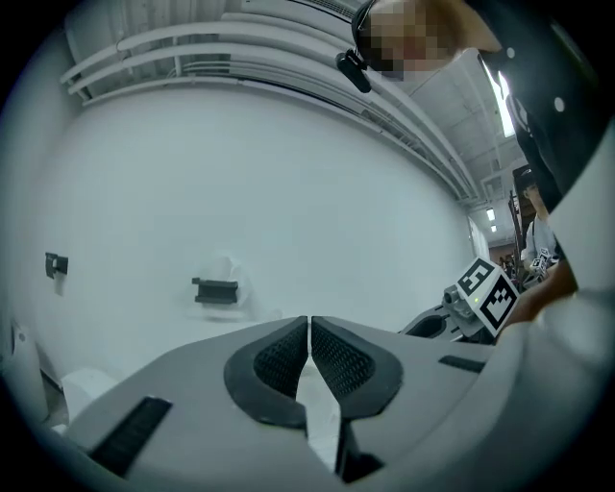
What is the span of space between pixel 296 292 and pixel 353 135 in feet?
4.561

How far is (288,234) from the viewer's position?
0.751 meters

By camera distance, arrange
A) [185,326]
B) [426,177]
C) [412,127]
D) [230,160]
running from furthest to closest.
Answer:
[426,177], [412,127], [230,160], [185,326]

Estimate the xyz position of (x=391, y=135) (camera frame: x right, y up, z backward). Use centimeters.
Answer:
(90.1, 117.2, -120.1)

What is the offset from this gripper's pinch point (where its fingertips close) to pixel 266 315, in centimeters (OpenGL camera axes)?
(-20.8, -29.8, -54.7)

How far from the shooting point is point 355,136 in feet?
3.646

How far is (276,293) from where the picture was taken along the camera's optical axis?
0.687 metres

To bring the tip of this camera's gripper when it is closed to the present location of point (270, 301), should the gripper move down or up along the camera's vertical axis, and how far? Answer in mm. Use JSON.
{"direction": "down", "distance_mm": 227}

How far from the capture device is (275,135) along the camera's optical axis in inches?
32.18

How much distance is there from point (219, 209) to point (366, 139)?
4.647 ft

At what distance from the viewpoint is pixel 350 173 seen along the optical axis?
39.14 inches

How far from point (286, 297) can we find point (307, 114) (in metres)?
1.365

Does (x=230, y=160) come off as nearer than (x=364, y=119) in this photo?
Yes

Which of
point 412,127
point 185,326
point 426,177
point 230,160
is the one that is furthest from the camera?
point 426,177

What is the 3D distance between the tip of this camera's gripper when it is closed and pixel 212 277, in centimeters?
66.3

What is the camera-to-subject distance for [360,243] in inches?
36.31

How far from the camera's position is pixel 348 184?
96.6cm

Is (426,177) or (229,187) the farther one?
(426,177)

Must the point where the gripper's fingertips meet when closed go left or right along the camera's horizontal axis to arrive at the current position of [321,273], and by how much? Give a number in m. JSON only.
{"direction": "right", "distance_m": 0.070}

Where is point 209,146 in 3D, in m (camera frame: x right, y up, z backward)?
(-0.564, 0.569, -0.652)

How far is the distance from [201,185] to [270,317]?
75.6cm

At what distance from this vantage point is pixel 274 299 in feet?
2.235

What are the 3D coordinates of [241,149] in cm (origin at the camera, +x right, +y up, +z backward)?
(-38.6, 56.0, -72.1)

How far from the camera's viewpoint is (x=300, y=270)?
2.448ft

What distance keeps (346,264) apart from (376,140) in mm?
1349

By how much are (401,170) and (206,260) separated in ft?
6.101

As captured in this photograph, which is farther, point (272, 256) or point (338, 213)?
point (338, 213)
